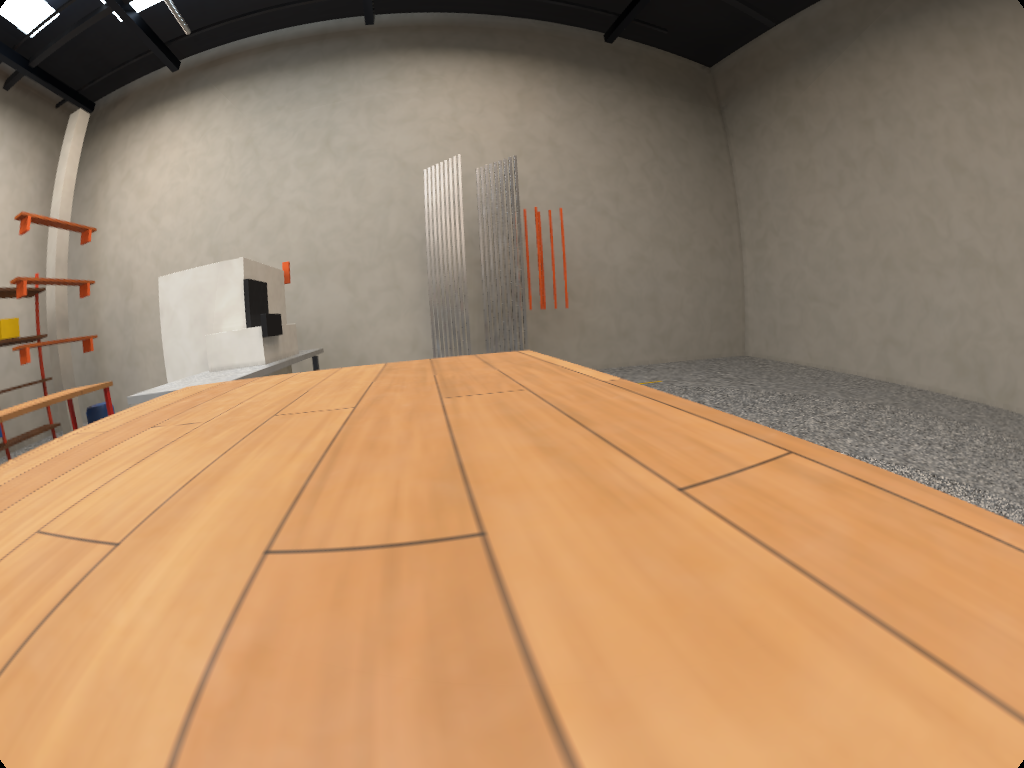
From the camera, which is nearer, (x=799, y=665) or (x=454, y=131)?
(x=799, y=665)

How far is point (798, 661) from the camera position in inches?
3.29

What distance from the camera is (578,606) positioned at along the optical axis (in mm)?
140

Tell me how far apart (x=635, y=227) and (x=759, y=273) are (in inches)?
109.99

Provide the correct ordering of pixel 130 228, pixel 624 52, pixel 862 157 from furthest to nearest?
pixel 624 52, pixel 130 228, pixel 862 157

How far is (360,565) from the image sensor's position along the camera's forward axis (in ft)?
0.561

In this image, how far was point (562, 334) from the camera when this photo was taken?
5865 millimetres

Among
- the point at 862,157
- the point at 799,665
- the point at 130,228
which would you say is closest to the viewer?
the point at 799,665

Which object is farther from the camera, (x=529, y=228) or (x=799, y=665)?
(x=529, y=228)

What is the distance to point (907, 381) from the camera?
338.5 centimetres

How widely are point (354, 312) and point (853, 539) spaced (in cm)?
560.5

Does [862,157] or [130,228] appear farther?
[130,228]

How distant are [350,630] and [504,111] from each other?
6595mm

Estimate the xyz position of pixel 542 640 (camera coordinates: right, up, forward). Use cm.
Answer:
(1.2, -9.7, 12.2)

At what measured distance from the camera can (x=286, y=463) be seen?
31.1 cm

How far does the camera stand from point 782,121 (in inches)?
179.26

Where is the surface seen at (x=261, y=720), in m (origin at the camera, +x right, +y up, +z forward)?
(-0.084, -0.112, 0.072)

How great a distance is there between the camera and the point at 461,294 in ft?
14.493

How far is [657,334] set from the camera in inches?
247.36

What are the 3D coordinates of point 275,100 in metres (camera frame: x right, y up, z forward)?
(-3.761, 4.509, 4.075)

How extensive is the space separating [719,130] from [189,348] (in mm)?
9411

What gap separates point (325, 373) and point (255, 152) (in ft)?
19.416

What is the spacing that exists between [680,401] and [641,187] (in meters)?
6.633
